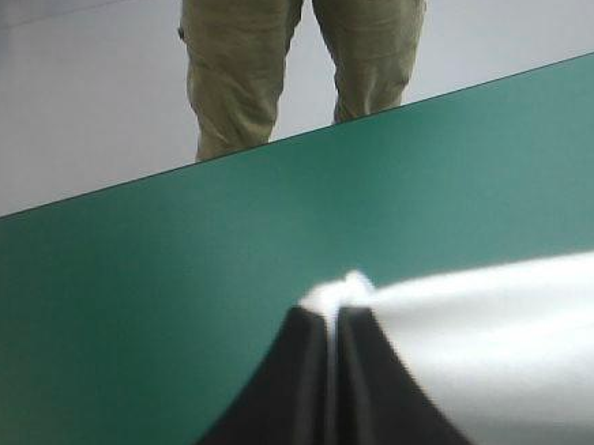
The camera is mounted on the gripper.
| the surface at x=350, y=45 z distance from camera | 98.7 cm. |
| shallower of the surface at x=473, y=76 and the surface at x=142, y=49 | The surface at x=473, y=76. |
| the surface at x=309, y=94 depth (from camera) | 181.2 cm. |
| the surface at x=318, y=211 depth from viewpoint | 62.0 cm. |
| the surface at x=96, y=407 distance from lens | 52.4 cm. |
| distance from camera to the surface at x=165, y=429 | 50.8 cm. |
